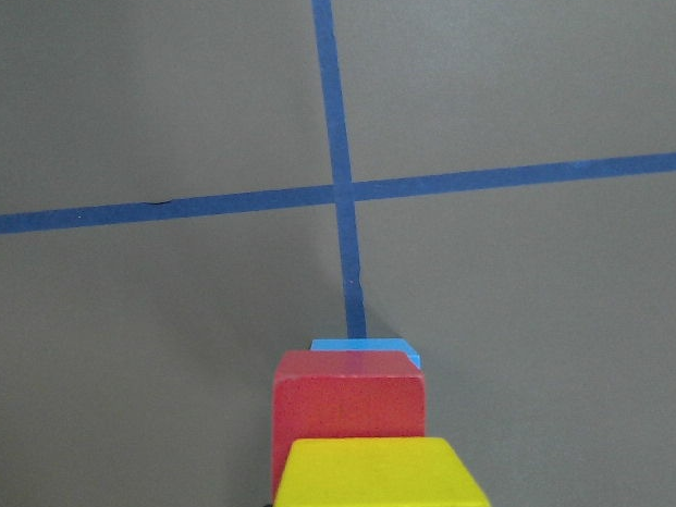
The distance between the lens and point <205, 37> is 26 cm.
Between point <476, 440> and point <225, 88>, the distance is 23 cm.
The straight-line distance between point <77, 376> and point <446, 111> is 24 cm.
The image puts point <225, 88> at a depth of 26 cm.
The image puts point <446, 111> at a depth of 26 cm.
